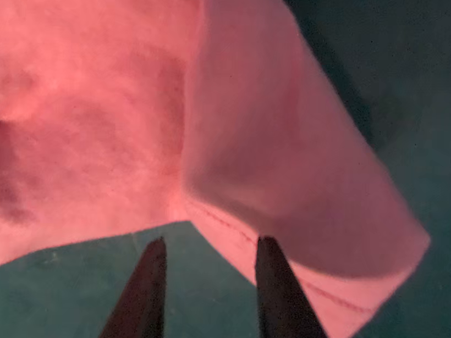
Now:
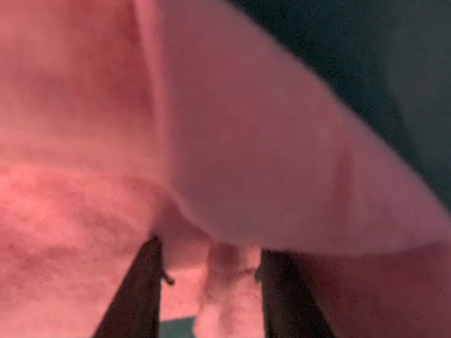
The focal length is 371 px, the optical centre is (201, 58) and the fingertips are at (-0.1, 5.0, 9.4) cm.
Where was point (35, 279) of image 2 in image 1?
[73, 185]
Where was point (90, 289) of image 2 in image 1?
[112, 200]
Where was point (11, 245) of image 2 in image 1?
[57, 161]
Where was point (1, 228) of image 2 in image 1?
[52, 148]
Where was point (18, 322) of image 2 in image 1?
[60, 216]
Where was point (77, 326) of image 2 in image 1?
[101, 226]
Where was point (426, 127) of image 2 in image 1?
[351, 67]
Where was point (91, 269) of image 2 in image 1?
[114, 184]
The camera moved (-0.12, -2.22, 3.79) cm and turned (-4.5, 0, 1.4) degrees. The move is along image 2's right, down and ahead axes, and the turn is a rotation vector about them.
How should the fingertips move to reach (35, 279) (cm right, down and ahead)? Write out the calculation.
Same point in image 1: (73, 185)
Lens distortion: small
Corrected for the turn = (73, 185) rotated by (4.5, 0, -1.4) degrees = (79, 156)
Shift in y = 156 - 279 = -123 px
Pixels from centre = 156 - 58 = 98 px
Depth = (focal length * move down - pixels from centre * move ahead) / shift = (371 * (-2.22) - 98 * 3.79) / (-123) = (-823.62 - 371.42) / (-123) = -1195.04 / (-123) = 9.7 cm
Right of the camera: about -4.4 cm
Down from the camera: about 5.5 cm
Offset = (right, down, depth) - fingertips = (-4.4, 5.5, 9.7) - (-0.1, 5.0, 9.4) = (-4.3, 0.5, 0.3) cm
If I closed now, would that point be between the fingertips? maybe
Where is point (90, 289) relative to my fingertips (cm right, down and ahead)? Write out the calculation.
Same point in image 1: (112, 200)
Lens distortion: small
Corrected for the turn = (112, 200) rotated by (4.5, 0, -1.4) degrees = (117, 170)
Shift in y = 170 - 289 = -119 px
Pixels from centre = 170 - 58 = 112 px
Depth = (focal length * move down - pixels from centre * move ahead) / shift = (371 * (-2.22) - 112 * 3.79) / (-119) = (-823.62 - 424.48) / (-119) = -1248.1 / (-119) = 10.5 cm
Right of the camera: about -3.1 cm
Down from the camera: about 6.2 cm
Offset = (right, down, depth) - fingertips = (-3.1, 6.2, 10.5) - (-0.1, 5.0, 9.4) = (-3.0, 1.2, 1.1) cm
If I closed now, would that point be between the fingertips? maybe
